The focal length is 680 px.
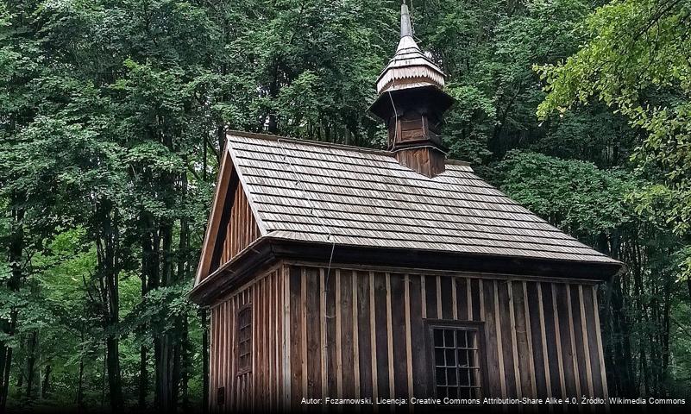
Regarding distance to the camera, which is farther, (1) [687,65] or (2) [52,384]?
(2) [52,384]

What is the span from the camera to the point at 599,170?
754 inches

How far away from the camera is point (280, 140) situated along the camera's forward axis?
41.0 feet

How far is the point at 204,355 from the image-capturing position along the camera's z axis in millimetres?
21484

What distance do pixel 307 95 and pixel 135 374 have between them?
1375 centimetres

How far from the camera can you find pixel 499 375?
1082 centimetres

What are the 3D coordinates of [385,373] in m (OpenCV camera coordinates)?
(0.58, 2.42, 9.97)

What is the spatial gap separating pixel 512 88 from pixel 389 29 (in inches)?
184

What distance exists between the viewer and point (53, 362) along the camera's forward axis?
2239 centimetres

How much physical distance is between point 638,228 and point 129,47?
15.7 meters

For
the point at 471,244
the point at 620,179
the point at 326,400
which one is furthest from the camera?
the point at 620,179

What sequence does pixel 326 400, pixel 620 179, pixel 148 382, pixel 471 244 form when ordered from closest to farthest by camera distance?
pixel 326 400, pixel 471 244, pixel 620 179, pixel 148 382

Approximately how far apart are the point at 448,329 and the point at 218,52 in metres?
13.2

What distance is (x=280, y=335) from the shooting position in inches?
376

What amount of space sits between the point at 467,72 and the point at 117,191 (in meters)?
11.3

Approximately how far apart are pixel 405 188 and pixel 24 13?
557 inches

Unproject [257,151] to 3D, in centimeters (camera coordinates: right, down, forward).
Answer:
(-152, -96, 1184)

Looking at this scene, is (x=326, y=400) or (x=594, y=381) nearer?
(x=326, y=400)

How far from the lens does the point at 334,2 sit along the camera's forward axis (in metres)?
19.8

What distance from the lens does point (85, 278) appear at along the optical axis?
24.0 metres

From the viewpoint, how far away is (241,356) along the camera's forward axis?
11344mm

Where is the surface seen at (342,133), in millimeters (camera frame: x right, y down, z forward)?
(-81, -2319, 21531)

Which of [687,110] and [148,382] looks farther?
[148,382]
